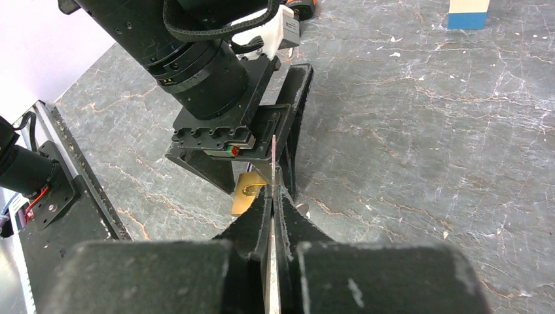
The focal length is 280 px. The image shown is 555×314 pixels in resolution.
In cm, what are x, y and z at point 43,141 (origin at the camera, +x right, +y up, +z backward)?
(-44.4, 3.2, -53.4)

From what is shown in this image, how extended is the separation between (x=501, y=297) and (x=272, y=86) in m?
0.30

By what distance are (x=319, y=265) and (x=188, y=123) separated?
21.3cm

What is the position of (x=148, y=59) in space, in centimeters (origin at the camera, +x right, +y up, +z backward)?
(-7.8, 6.0, -17.2)

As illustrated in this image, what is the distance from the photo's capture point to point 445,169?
0.764ft

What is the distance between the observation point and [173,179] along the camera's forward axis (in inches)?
13.84

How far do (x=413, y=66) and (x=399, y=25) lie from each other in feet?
0.23

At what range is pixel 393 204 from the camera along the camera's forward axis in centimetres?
23.6

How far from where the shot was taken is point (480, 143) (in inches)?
9.13

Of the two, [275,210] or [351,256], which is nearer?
[351,256]

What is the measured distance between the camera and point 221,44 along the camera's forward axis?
19.1 centimetres

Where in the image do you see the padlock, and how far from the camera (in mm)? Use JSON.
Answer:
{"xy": [247, 193], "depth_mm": 279}

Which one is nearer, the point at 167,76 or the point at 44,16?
the point at 167,76

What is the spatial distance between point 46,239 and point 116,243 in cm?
46.4

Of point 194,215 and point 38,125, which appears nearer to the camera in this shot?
point 194,215

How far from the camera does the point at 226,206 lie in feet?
0.99

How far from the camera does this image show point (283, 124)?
0.21 m

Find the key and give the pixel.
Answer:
[273, 161]

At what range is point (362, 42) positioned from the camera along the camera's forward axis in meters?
0.34
